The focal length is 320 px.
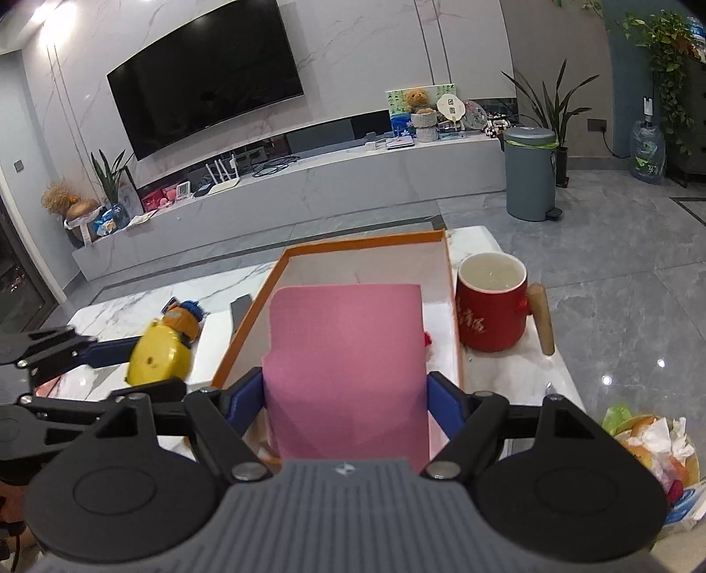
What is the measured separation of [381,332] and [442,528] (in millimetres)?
82

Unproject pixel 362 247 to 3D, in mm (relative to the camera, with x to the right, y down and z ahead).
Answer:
(25, -70, 456)

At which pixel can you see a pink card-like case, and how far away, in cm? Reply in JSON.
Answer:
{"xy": [349, 366], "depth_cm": 11.7}

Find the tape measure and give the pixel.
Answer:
(159, 357)

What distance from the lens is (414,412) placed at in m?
0.115

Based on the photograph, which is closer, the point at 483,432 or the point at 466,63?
the point at 483,432

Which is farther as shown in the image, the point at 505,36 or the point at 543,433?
the point at 505,36

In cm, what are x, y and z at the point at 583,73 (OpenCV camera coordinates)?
(157.4, -147.7, 133.6)

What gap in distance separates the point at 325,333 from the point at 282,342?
17 mm

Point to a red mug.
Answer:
(492, 302)

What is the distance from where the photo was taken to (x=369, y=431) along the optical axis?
114mm

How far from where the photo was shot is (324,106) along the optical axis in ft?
5.379

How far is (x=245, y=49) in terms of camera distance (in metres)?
1.349

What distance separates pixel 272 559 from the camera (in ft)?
0.113

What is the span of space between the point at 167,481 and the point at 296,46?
6.454 feet

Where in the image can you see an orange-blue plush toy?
(183, 313)

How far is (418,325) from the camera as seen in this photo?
12.0cm

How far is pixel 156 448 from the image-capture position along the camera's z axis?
0.058 m

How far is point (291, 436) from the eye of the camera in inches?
4.58

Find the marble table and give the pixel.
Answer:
(133, 304)

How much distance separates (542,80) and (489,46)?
0.432 m

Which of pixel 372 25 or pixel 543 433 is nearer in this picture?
pixel 543 433
